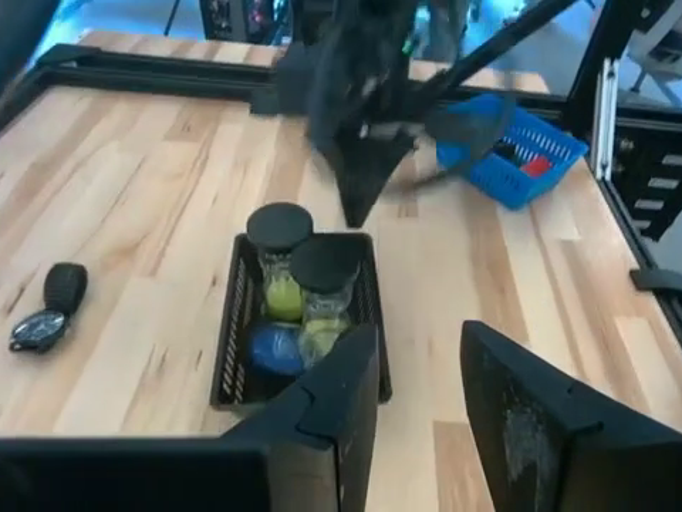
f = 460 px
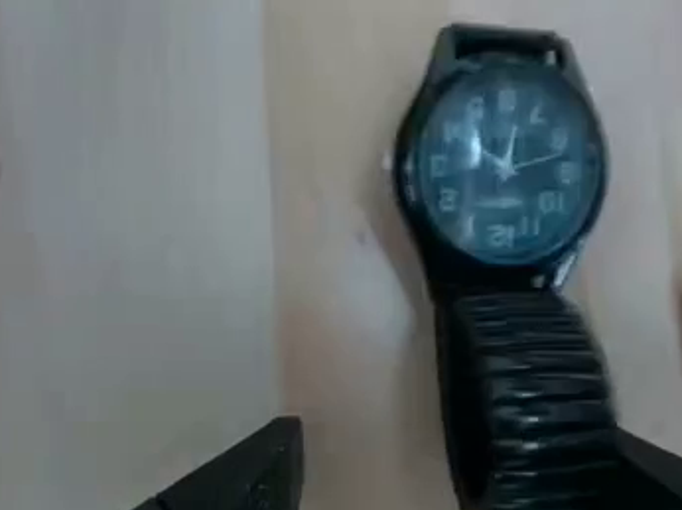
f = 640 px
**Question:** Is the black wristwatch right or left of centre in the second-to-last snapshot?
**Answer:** left

